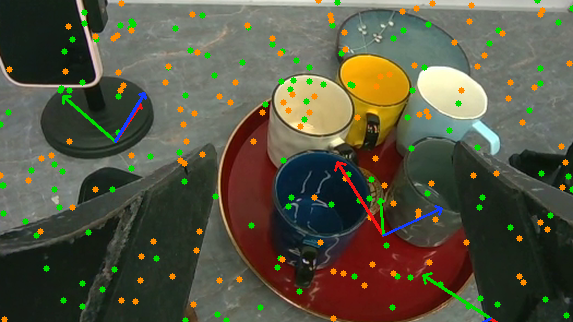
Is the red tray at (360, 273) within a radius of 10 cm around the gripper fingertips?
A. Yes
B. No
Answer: B
